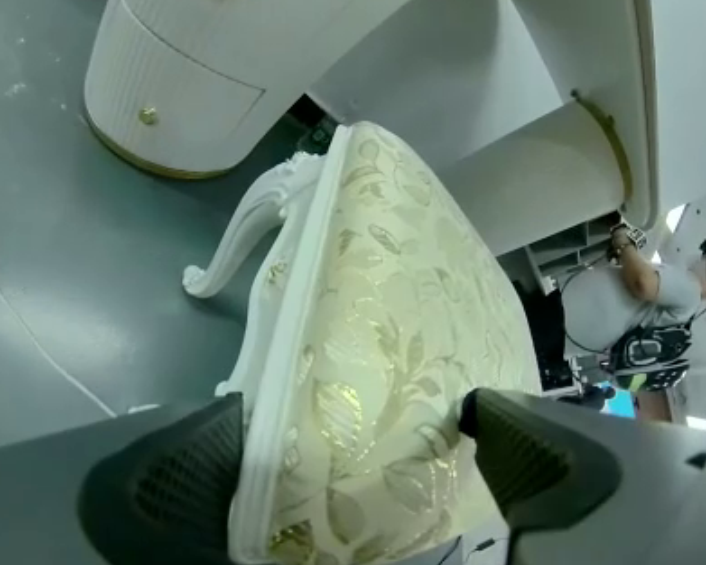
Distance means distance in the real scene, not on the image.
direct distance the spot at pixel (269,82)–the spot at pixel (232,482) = 474 mm.
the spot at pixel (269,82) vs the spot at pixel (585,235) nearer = The spot at pixel (269,82).
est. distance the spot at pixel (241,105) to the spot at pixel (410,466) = 496 mm.
